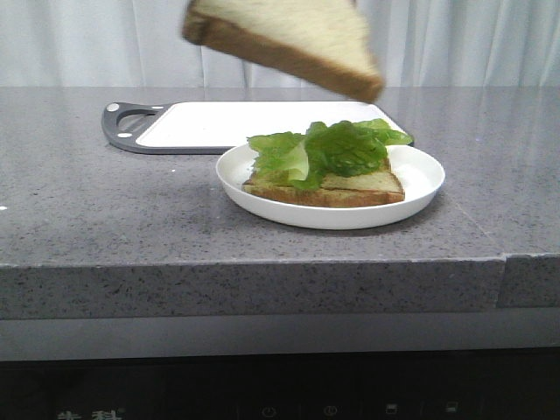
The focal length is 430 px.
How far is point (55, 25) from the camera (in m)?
0.819
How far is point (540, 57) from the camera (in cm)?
86.7
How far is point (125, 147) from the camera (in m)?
0.462
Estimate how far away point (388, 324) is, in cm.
30.7
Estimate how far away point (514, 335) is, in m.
0.315
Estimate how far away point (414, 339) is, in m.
0.313
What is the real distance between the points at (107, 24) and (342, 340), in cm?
77.5
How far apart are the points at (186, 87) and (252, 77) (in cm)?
13.0
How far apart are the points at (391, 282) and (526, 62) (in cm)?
81.5
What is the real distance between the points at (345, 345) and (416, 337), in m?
0.052
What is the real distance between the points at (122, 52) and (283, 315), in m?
0.712
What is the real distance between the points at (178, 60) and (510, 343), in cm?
72.9
